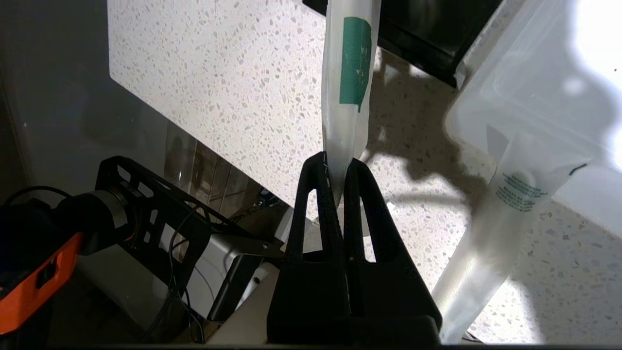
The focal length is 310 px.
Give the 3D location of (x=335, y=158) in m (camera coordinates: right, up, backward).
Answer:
(0.010, 0.007, -0.123)

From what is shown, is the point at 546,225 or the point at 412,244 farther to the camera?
the point at 412,244

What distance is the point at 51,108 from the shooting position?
1.048 m

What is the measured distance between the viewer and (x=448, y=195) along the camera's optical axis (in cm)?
21.9

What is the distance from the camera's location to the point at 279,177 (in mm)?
288

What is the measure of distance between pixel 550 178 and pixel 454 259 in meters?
0.090

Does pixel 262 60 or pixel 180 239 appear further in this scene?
pixel 180 239

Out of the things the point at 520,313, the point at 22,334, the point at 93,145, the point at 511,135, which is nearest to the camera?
the point at 511,135

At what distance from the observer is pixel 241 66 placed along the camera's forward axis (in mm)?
257

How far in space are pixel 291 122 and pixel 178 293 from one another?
1.297 feet

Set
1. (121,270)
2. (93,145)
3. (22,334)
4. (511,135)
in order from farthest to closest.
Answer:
(121,270)
(93,145)
(22,334)
(511,135)

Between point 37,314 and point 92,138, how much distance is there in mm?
830

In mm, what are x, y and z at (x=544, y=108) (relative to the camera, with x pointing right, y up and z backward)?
(132, 38, -175)

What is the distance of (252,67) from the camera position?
0.253 meters

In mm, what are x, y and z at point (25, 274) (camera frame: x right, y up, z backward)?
(-330, -115, -361)

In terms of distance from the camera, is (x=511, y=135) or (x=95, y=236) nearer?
(x=511, y=135)

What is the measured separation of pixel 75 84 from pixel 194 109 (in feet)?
3.054

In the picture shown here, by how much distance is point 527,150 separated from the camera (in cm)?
18.5

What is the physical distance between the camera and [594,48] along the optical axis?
157 mm

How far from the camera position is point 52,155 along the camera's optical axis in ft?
3.855

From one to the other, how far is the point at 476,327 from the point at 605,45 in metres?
0.213

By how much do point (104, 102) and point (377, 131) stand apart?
103.4cm

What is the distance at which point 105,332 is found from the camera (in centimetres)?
136.2
